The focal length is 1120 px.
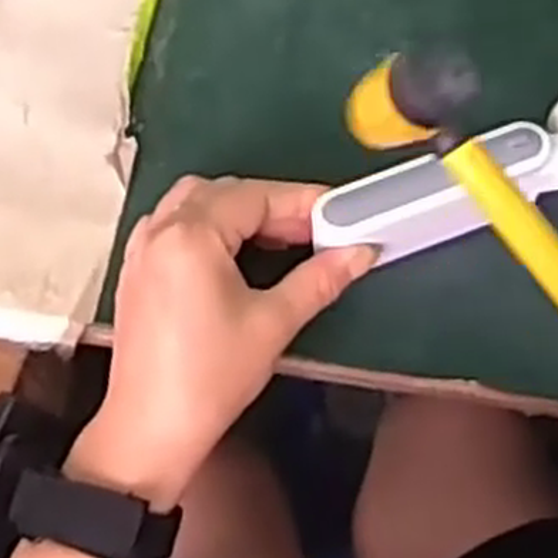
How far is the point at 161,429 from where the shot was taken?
409 millimetres

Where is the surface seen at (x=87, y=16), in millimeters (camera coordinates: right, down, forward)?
(-90, -124, 533)

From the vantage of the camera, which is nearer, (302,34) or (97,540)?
(97,540)

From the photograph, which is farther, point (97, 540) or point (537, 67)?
point (537, 67)

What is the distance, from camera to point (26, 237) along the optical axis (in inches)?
19.02

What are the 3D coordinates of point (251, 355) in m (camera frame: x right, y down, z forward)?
(-0.010, 0.029, 0.423)

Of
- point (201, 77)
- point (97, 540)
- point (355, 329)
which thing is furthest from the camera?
point (201, 77)

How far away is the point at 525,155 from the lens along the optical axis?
0.451 meters

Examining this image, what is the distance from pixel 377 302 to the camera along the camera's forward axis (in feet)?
1.518

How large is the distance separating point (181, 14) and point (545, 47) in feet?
0.577

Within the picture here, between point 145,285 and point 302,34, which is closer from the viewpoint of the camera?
point 145,285

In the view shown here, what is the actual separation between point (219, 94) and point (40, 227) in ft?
0.342

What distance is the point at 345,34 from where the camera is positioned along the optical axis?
21.16 inches

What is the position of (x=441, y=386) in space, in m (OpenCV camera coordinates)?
(0.067, 0.044, 0.461)

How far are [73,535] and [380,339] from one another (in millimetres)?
145

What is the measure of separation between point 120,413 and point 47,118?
0.508ft

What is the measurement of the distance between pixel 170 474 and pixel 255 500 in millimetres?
272

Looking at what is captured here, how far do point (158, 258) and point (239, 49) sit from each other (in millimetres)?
154

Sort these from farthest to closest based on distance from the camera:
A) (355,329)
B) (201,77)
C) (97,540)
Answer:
(201,77), (355,329), (97,540)

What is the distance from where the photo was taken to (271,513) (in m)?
0.677

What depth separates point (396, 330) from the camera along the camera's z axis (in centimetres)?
46.3

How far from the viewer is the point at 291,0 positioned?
54.5 cm

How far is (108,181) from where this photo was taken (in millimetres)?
493
